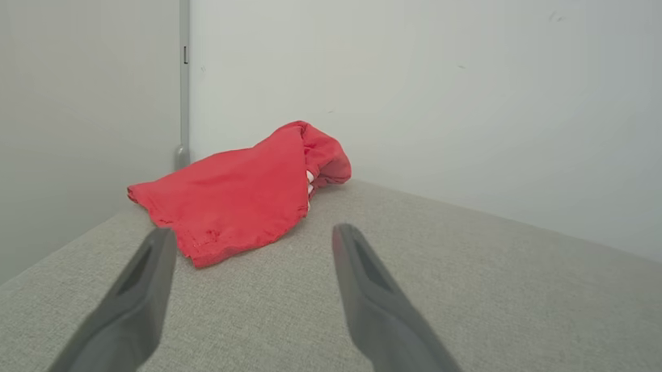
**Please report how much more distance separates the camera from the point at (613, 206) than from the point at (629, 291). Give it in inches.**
11.6

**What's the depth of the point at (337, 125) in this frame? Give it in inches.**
31.3

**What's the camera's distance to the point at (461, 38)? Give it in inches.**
27.0

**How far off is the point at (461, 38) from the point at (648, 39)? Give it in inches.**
9.9

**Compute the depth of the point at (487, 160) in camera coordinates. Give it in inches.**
29.0

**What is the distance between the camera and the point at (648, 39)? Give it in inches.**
24.3

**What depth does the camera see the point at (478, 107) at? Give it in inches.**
28.1

